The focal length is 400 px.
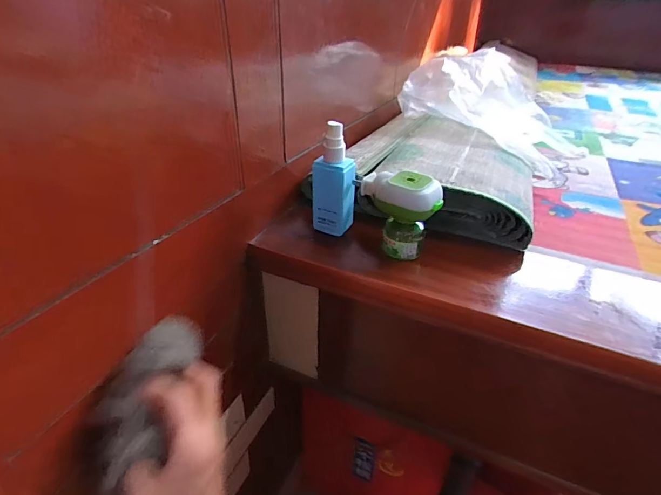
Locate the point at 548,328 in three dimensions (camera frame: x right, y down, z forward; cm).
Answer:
(18.7, 6.9, 34.2)

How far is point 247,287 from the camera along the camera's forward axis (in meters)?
0.47

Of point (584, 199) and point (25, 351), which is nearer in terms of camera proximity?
point (25, 351)

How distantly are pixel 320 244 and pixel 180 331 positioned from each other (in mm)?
184

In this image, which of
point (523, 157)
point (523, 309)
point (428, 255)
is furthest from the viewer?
point (523, 157)

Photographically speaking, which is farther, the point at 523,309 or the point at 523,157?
the point at 523,157

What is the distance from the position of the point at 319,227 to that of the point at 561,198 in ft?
1.36

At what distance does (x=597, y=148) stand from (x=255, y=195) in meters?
0.75

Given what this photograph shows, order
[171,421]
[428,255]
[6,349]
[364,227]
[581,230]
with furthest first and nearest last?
1. [581,230]
2. [364,227]
3. [428,255]
4. [171,421]
5. [6,349]

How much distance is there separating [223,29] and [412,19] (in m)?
0.55

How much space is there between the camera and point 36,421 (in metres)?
0.26

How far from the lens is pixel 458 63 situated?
684mm

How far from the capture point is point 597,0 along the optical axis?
158.6cm

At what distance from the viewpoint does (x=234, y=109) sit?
0.36 m

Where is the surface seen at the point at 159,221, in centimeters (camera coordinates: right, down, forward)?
(-13.5, -2.1, 31.4)

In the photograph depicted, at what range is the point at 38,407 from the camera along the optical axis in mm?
255

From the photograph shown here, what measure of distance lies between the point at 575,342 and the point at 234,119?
1.154ft

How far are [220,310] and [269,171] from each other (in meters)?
0.16

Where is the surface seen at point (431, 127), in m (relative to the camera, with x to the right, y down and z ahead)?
(0.168, -0.201, 0.668)

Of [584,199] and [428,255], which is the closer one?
[428,255]

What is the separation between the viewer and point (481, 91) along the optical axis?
662mm

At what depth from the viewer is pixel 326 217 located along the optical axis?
0.44 m

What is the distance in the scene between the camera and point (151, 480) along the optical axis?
27.6cm
